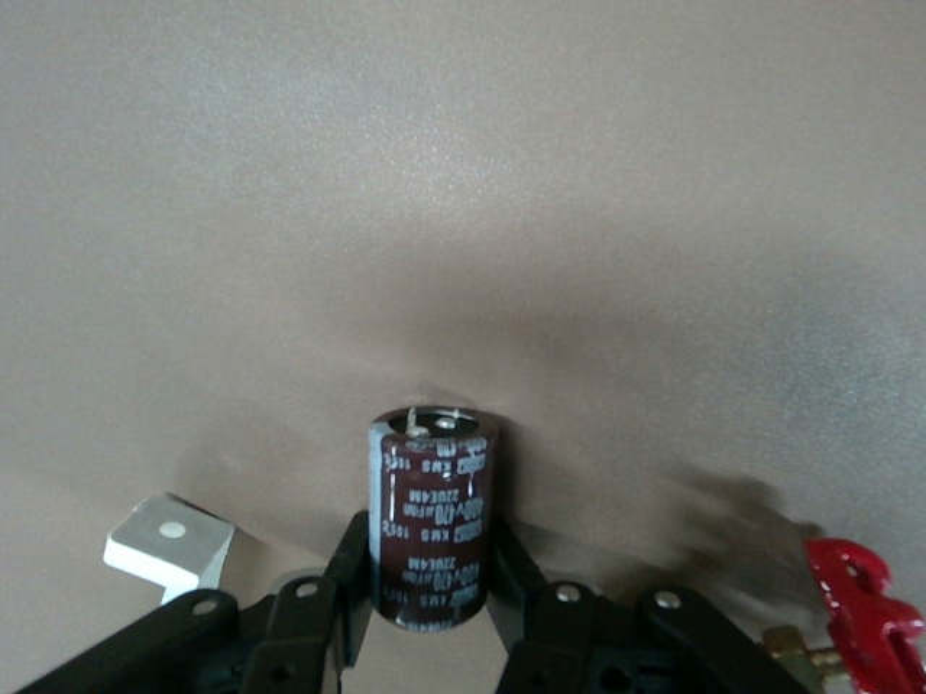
the maroon electrolytic capacitor longest dimension:
0.05 m
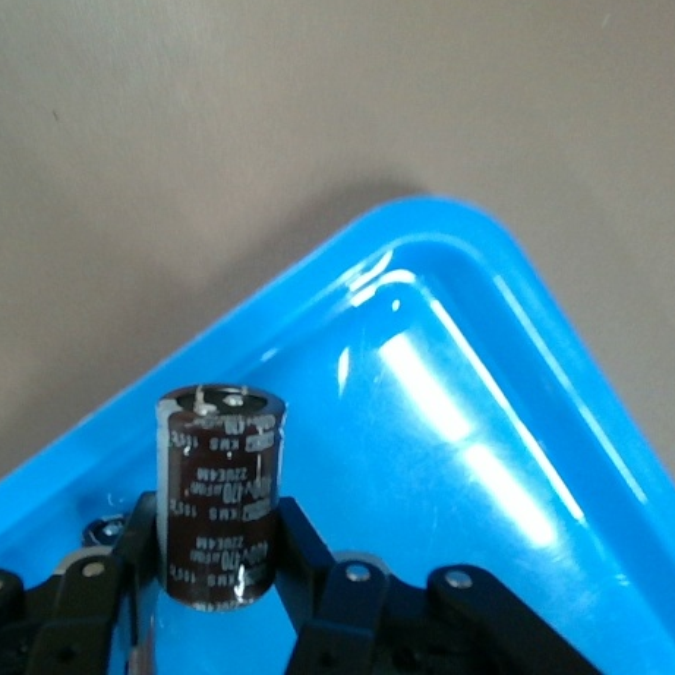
the dark electrolytic capacitor longest dimension:
0.05 m
